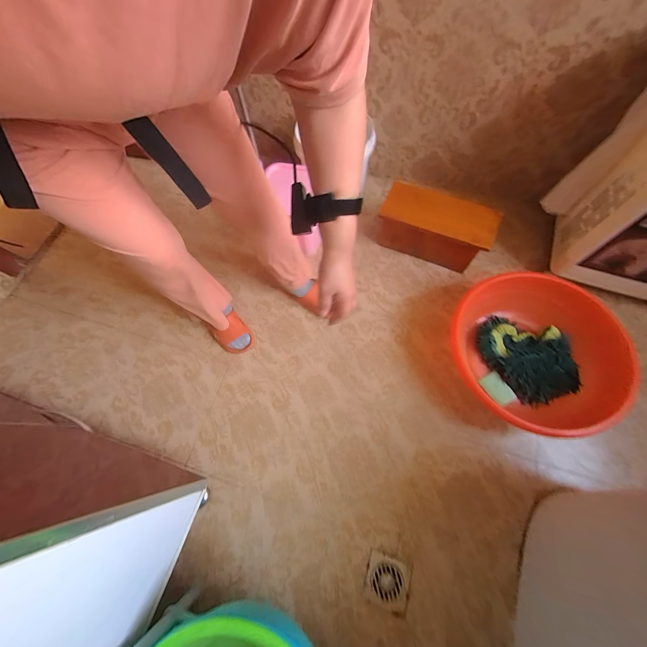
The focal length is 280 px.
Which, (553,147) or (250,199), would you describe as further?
(553,147)

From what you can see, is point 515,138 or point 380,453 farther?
point 515,138

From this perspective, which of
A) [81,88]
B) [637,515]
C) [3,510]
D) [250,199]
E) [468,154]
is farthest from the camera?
[468,154]

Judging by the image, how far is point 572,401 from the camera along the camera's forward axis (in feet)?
3.109

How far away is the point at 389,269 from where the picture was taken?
1.003 meters

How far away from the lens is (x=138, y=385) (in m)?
0.877

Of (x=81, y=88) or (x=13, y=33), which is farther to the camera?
(x=81, y=88)

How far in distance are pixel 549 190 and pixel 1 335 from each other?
1.930 metres

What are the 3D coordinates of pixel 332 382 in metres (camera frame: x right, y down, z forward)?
(0.027, 0.181, 0.847)

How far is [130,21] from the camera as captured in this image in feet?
0.618

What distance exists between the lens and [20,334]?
0.961m

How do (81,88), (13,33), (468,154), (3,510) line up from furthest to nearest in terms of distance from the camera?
(468,154), (3,510), (81,88), (13,33)

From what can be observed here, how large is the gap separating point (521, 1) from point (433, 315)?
2.574 feet

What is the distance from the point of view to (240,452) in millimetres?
792

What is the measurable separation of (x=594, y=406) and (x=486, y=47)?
1.082m

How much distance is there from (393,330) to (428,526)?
533 mm

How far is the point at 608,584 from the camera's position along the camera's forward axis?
662mm

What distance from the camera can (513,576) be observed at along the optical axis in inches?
26.39

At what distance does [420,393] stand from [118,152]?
0.875 metres

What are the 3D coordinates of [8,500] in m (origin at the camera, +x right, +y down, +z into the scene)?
(-0.873, 0.489, 0.768)

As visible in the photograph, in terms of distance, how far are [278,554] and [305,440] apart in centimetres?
27.6

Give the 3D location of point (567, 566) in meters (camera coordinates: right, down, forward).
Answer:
(0.663, 0.659, 0.753)

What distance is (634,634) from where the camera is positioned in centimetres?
62.9
